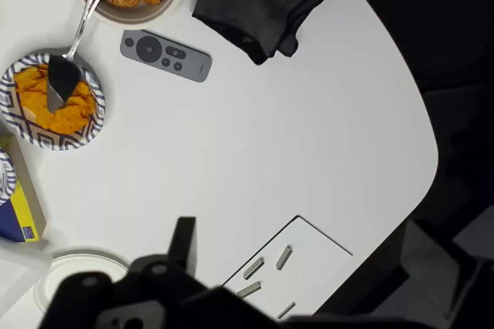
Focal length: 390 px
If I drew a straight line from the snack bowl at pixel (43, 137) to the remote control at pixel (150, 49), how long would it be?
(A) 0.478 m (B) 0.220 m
(B)
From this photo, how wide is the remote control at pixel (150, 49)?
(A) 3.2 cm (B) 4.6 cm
(B)
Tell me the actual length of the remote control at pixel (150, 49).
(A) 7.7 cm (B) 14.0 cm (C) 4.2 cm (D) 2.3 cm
(B)
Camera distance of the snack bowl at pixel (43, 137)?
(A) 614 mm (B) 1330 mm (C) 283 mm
(A)
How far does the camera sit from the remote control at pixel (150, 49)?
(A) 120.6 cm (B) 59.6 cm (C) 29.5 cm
(B)
